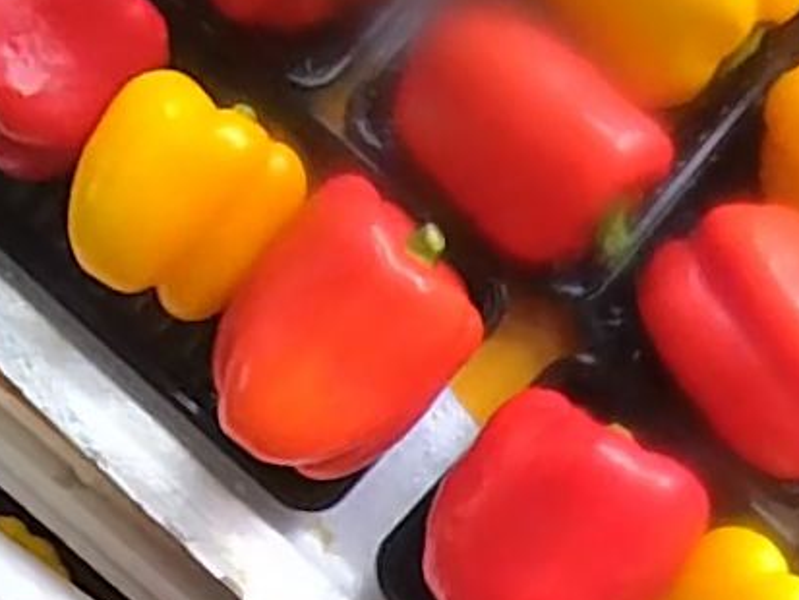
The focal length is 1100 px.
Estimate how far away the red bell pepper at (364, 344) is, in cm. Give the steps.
Endpoints: (433, 227), (250, 456)
Physical span ≈ 11.5 cm
Span in pixels = sqrt((433 - 250)^2 + (456 - 227)^2) = 293 px
Distance = focal length * physical span / span in pixels = 1100 * 11.5 / 293 = 43.2 cm
